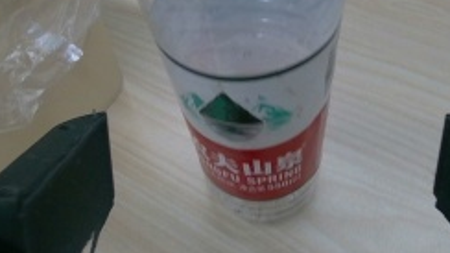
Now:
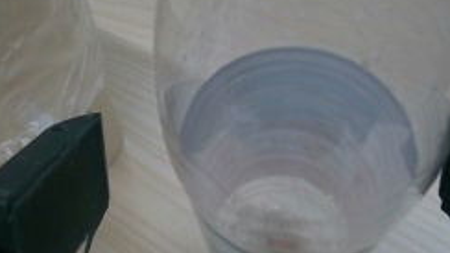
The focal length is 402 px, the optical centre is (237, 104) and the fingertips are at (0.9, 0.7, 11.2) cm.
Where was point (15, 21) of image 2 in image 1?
out of view
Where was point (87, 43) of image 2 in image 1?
out of view
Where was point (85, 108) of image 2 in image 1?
[82, 30]
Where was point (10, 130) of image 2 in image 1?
[18, 43]
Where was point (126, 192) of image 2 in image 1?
[126, 124]
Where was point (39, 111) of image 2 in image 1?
[43, 30]
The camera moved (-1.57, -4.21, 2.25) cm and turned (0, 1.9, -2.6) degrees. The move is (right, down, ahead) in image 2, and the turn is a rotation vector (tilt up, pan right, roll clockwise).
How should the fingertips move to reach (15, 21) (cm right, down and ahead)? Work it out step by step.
Match in image 1: out of view, so can't triangulate
Estimated depth ≈ 13.8 cm
Right of the camera = (x - centre x) × depth / focal length = (15 - 237) × 13.8 / 402 = -7.6 cm
Down from the camera = (y - centre y) × depth / focal length = (21 - 104) × 13.8 / 402 = -2.8 cm
From the fingertips = (right, down, depth) - fingertips = (-7.6, -2.8, 13.8) - (0.9, 0.7, 11.2) = (-8.5, -3.5, 2.6) cm
Would closing now pinch that exact spot? no
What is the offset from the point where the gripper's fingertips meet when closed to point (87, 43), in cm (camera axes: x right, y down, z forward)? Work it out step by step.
Match in image 1: out of view, so can't triangulate
Estimated depth ≈ 17.7 cm
Right of the camera = (x - centre x) × depth / focal length = (87 - 237) × 17.7 / 402 = -6.6 cm
Down from the camera = (y - centre y) × depth / focal length = (43 - 104) × 17.7 / 402 = -2.7 cm
From the fingertips = (right, down, depth) - fingertips = (-6.6, -2.7, 17.7) - (0.9, 0.7, 11.2) = (-7.5, -3.4, 6.5) cm
Would closing now pinch that exact spot? no
